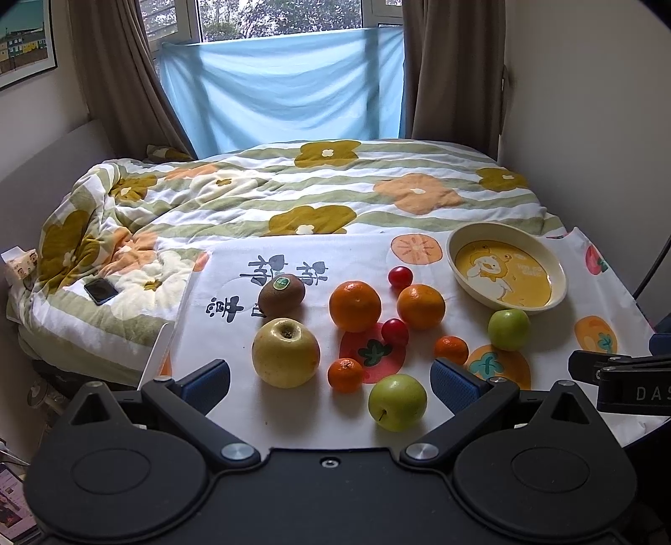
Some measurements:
depth check: point (x=460, y=118) vs point (x=94, y=238), which is farther
=> It would be point (x=460, y=118).
Find the distance between point (x=134, y=143) and the camera. Measure in meters.
=> Somewhere near 1.41 m.
What is the distance between the camera and point (x=128, y=111)? Measure in meters.
=> Depth: 1.26 m.
Compute the depth of point (x=282, y=250) in camera coordinates. Measure in meters.
=> Looks like 0.50 m.
How far from point (x=134, y=143) is point (x=186, y=136)? Measure in meters.
=> 0.33 m
Please tell me the depth of point (x=91, y=157) as seen from the camera. Measure in meters.
=> It's 1.14 m away.
